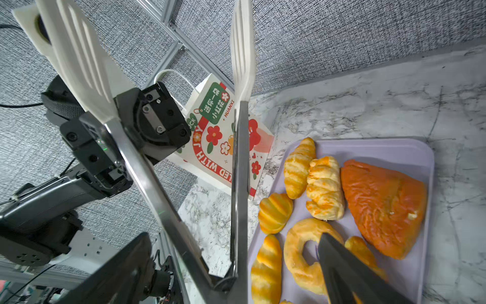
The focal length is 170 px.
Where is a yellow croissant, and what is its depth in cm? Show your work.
Position in the image: (296, 166)
Edges: (288, 196), (306, 137)
Span in pixels = √((306 − 288)² + (196 − 137)²) = 62 px
True span ≈ 13.6 cm
Distance = focal length × true span / span in pixels = 170 × 13.6 / 62 = 37.3 cm
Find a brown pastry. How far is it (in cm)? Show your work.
Position in the image: (385, 196)
Edges: (369, 242), (388, 169)
Span in pixels = √((388 − 369)² + (242 − 169)²) = 75 px
True span ≈ 10.2 cm
Distance = focal length × true span / span in pixels = 170 × 10.2 / 75 = 23.1 cm
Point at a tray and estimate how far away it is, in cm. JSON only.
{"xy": [405, 155], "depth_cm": 27.4}
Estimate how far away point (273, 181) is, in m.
0.462
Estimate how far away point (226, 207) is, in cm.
55.3
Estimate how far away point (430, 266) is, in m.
0.205
